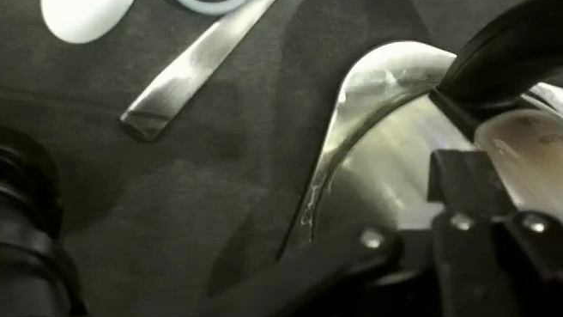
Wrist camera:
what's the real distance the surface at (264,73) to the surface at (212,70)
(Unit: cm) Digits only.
2.4
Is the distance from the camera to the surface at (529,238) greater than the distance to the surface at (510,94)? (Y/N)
N.
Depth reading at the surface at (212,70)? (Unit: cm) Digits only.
29.1
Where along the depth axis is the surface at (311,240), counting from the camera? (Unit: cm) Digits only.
31.5
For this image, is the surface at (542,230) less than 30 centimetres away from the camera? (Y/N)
Y.
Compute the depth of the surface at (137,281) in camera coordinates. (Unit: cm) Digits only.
32.8
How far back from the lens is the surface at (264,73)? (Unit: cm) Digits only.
29.6
